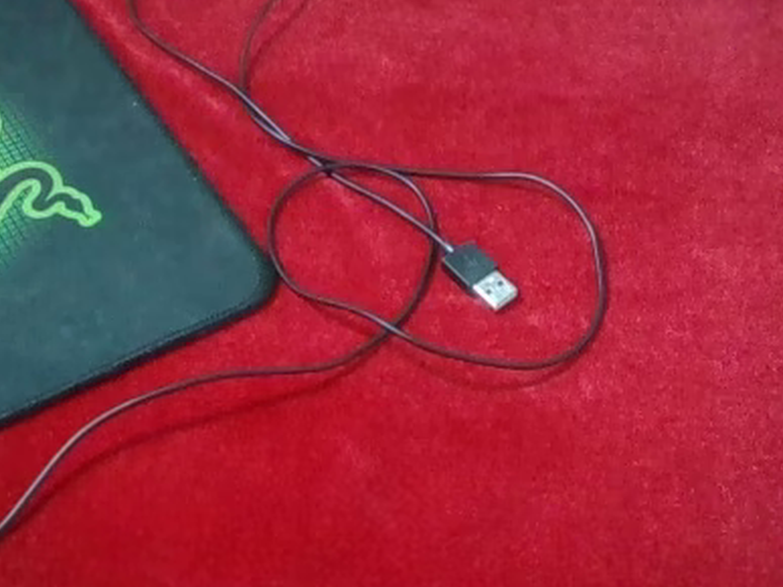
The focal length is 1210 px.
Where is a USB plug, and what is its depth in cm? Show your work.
Position in the image: (470, 268)
Endpoints: (453, 248), (507, 303)
Apparent size = √((507 − 453)² + (303 − 248)²) = 77 px
True size ≈ 3.1 cm
Distance from the camera = focal length × true size / apparent size = 1210 × 3.1 / 77 = 48.7 cm
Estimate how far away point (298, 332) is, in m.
0.454
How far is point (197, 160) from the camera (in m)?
0.515
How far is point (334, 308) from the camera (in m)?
0.460
